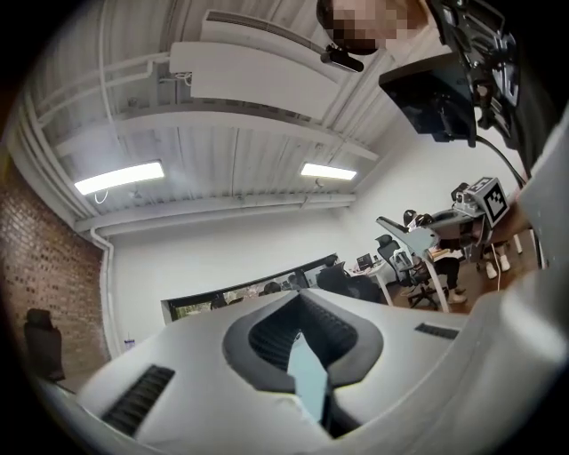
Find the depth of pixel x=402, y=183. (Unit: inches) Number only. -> 82.5
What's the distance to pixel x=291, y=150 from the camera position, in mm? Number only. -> 1887
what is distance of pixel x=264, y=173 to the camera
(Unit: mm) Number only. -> 2126
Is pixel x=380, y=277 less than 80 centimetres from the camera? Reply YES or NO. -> NO
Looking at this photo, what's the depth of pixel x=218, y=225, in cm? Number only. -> 227.3
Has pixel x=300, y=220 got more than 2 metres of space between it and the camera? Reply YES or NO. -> YES
